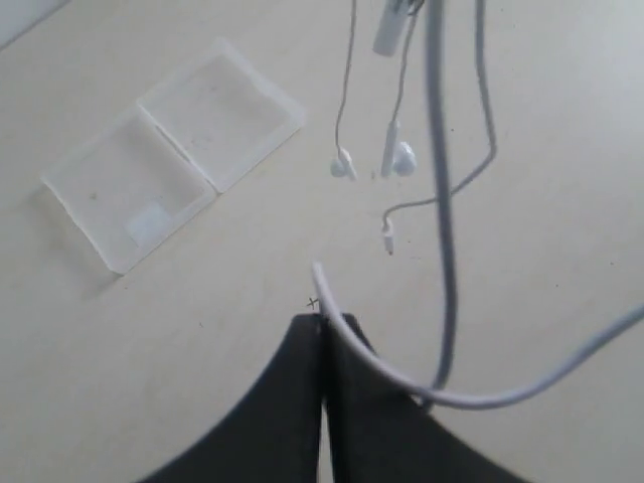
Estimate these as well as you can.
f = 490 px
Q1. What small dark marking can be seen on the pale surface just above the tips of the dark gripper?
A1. There is a small dark cross, like a plus sign, on the surface.

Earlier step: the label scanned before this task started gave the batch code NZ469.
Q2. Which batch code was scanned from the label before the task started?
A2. Batch code NZ469

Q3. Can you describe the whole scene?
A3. A dark gripper reaches in from the bottom over a pale, plain surface. An open, translucent two-part container lies at the upper left, and white earphones with thin wires hang or lie at the upper right. A thicker pale cable loops across the foreground on the right.

Q4. Find which of the spot at (x=260, y=228) and the spot at (x=313, y=25) lies farther from the camera.
A4. the spot at (x=313, y=25)

Q5. Work out how far the spot at (x=540, y=267) is from the camera's viewpoint. Give it in millimetres. Roughly is fine. Write numbers in words.
A5. three hundred forty-two millimetres

Q6. Which sits closer to the camera, the spot at (x=582, y=300) or the spot at (x=490, y=124), in this frame?
A6. the spot at (x=582, y=300)

Q7. What's the distance from my viewpoint to the case located at (x=172, y=151)? Give it in millimetres. Roughly is fine. Write numbers in words.
A7. four hundred four millimetres

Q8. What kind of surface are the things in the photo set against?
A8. A plain, pale beige-grey tabletop

